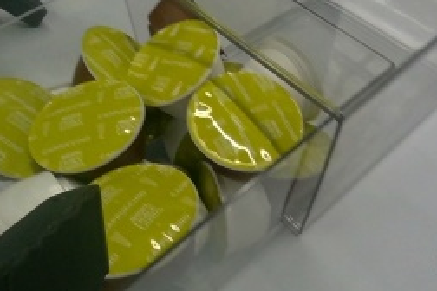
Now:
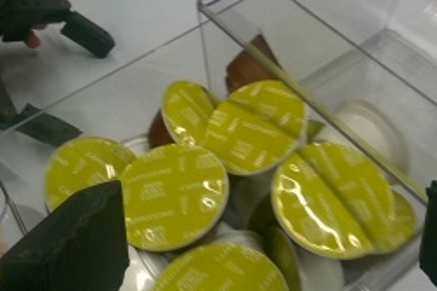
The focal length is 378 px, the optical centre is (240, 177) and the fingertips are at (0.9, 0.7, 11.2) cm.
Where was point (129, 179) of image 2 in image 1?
[48, 114]
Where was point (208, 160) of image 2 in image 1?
[127, 91]
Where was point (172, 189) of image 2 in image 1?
[90, 118]
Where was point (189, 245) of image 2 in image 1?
[106, 165]
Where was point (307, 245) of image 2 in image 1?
[220, 160]
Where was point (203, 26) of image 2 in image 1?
out of view
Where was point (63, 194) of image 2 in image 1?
out of view
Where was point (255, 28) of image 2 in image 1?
out of view
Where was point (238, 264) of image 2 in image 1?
[153, 178]
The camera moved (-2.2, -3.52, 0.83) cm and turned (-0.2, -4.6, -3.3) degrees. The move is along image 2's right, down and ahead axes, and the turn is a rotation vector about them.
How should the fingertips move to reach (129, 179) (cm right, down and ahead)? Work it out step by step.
In image 1: (48, 114)
Lens distortion: small
Corrected for the turn = (48, 114) rotated by (0.2, 4.6, 3.3) degrees = (88, 105)
Disparity in y = 105 - 179 = -74 px
Pixels from centre = 105 - 177 = -72 px
Depth = (focal length × move down - pixels from centre × move ahead) / disparity = (378 × (-3.52) - (-72) × 0.83) / (-74) = (-1330.56 - (-59.76)) / (-74) = -1270.8 / (-74) = 17.2 cm
Right of the camera = (x - centre x) × depth / focal length = (129 - 240) × 17.2 / 378 = -5.1 cm
Down from the camera = (y - centre y) × depth / focal length = (179 - 177) × 17.2 / 378 = 0.1 cm
From the fingertips = (right, down, depth) - fingertips = (-5.1, 0.1, 17.2) - (0.9, 0.7, 11.2) = (-6.0, -0.6, 6.0) cm
Between the fingers? no
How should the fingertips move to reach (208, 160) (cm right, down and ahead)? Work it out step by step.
In image 1: (127, 91)
Lens distortion: small
Corrected for the turn = (127, 91) rotated by (0.2, 4.6, 3.3) degrees = (164, 86)
Disparity in y = 86 - 160 = -74 px
Pixels from centre = 86 - 177 = -91 px
Depth = (focal length × move down - pixels from centre × move ahead) / disparity = (378 × (-3.52) - (-91) × 0.83) / (-74) = (-1330.56 - (-75.53)) / (-74) = -1255.03 / (-74) = 17.0 cm
Right of the camera = (x - centre x) × depth / focal length = (208 - 240) × 17.0 / 378 = -1.4 cm
Down from the camera = (y - centre y) × depth / focal length = (160 - 177) × 17.0 / 378 = -0.8 cm
From the fingertips = (right, down, depth) - fingertips = (-1.4, -0.8, 17.0) - (0.9, 0.7, 11.2) = (-2.3, -1.5, 5.8) cm
Between the fingers? no
